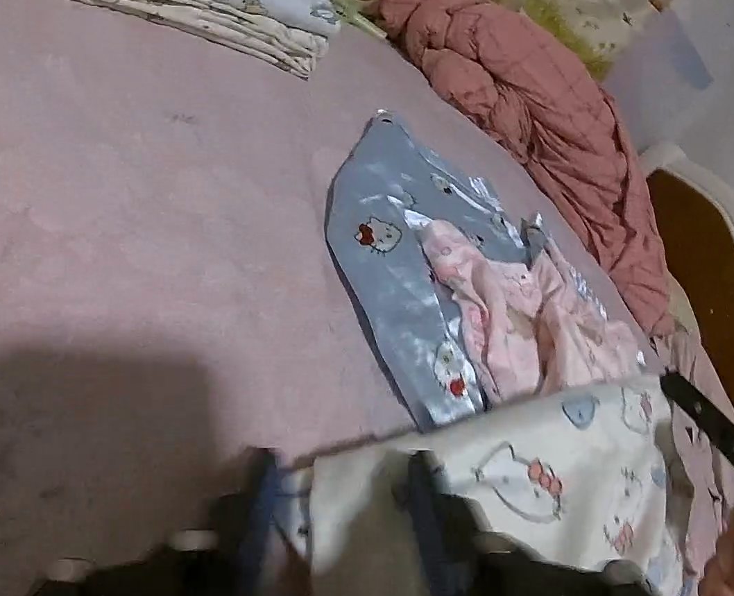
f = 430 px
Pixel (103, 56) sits 210 millimeters from the camera.
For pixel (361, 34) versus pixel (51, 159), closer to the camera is pixel (51, 159).
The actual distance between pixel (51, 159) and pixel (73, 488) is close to 140 millimeters.
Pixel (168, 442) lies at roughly 111 millimeters from the camera.
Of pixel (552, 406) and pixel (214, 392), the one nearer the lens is pixel (214, 392).
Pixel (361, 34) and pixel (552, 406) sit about 833 millimeters from each other.
